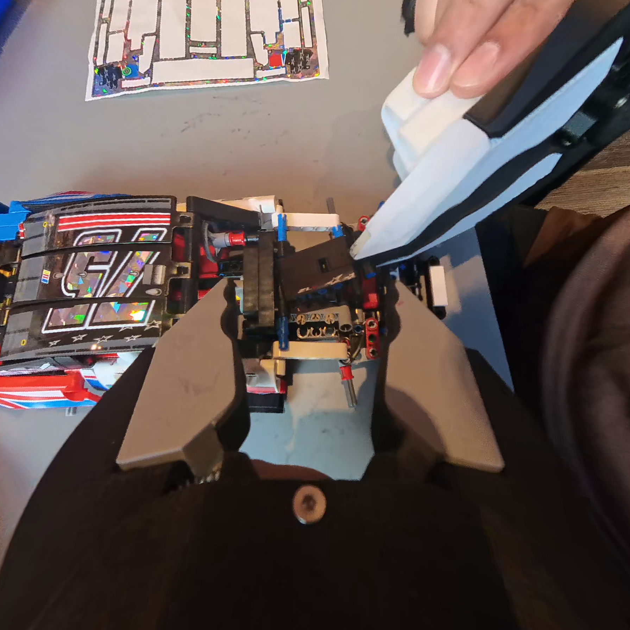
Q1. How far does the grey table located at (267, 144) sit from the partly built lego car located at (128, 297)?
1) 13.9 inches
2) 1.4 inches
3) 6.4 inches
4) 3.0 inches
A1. 3

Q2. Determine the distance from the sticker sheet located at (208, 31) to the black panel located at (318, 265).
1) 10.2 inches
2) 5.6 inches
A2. 1

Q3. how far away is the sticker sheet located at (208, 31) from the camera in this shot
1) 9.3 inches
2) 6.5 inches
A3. 1

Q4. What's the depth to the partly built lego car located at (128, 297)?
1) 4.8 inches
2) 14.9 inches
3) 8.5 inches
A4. 1

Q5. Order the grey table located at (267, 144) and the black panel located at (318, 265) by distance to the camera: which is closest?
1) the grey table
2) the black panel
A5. 2

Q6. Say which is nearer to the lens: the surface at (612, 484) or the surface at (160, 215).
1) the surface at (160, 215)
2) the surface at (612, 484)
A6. 1

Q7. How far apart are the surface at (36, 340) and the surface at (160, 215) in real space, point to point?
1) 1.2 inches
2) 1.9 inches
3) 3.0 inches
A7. 3

